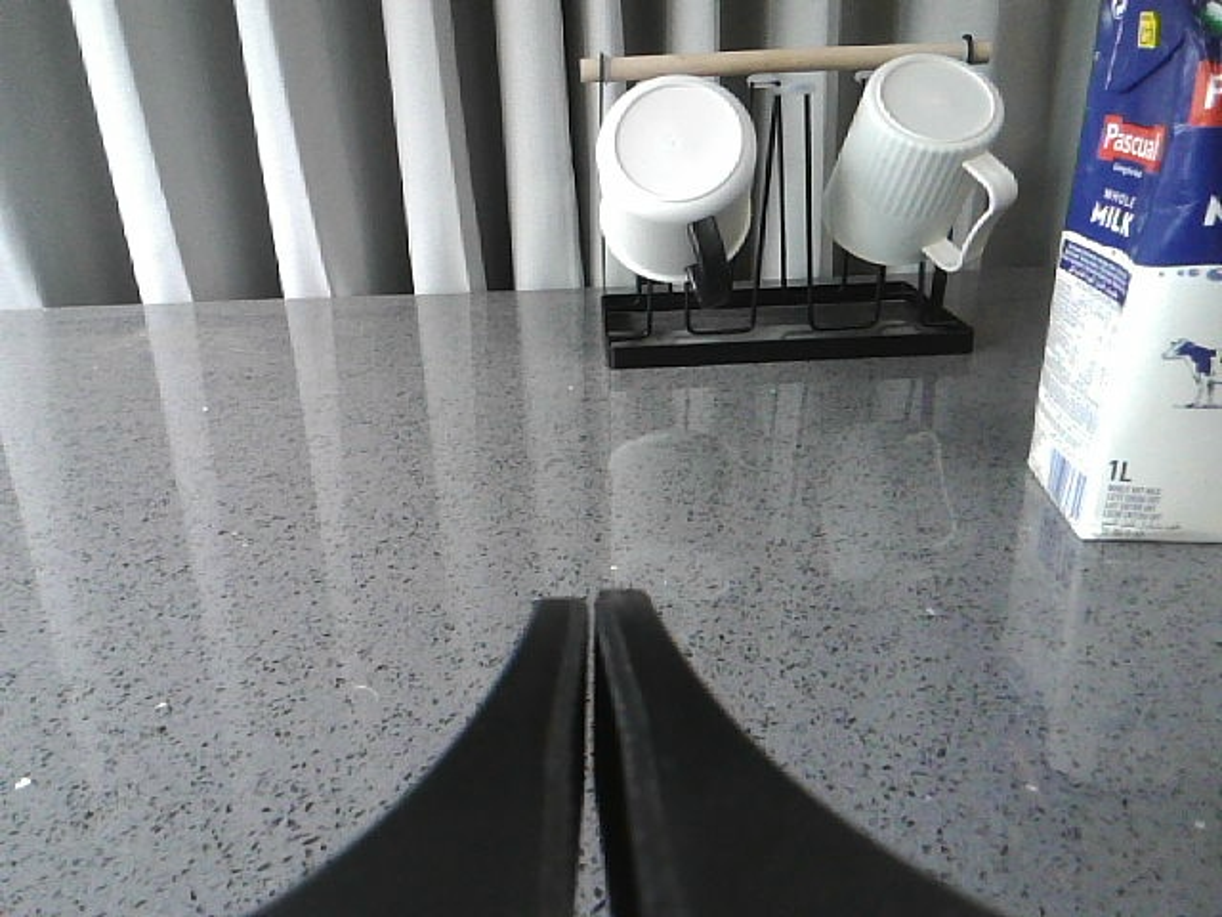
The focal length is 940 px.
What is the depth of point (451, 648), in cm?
31.2
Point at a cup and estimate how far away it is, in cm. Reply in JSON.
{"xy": [927, 123], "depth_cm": 50.9}
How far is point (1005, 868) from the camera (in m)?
0.221
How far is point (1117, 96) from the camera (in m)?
0.325
